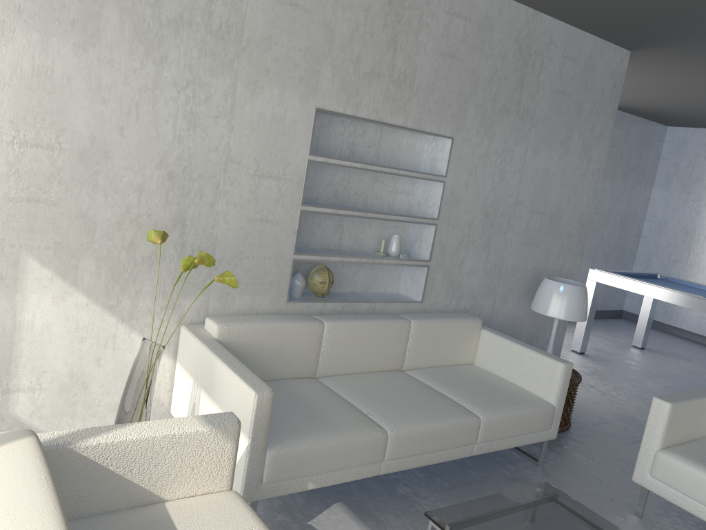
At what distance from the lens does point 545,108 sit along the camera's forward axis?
3.89 m

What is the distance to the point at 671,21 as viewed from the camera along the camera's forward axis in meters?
3.42

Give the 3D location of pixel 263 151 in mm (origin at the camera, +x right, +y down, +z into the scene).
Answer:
(-420, -533, 2874)

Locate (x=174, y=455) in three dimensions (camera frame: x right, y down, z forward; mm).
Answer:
(-533, 568, 1821)

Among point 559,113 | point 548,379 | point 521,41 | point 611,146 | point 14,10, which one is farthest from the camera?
point 611,146

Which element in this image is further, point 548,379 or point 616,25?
point 616,25

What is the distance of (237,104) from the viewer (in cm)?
275

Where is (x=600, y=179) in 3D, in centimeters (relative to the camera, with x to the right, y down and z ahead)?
(177, -62, 439)

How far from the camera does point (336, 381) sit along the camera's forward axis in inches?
119

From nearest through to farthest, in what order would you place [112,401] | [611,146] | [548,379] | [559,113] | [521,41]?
[112,401]
[548,379]
[521,41]
[559,113]
[611,146]

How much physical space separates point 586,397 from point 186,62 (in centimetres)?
368

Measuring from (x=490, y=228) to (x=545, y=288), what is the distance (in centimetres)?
51

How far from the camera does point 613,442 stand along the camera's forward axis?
384cm

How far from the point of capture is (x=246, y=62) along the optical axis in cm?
273

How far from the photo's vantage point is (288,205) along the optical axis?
302 centimetres

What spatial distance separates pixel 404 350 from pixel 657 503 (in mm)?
1497

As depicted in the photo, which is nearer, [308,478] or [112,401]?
[308,478]

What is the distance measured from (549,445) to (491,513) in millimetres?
1367

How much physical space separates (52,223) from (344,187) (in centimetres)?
154

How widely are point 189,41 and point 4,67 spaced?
0.71 m

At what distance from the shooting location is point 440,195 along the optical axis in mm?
3574

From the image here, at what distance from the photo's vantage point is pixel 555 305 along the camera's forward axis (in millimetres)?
3753

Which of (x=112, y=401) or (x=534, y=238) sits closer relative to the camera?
(x=112, y=401)
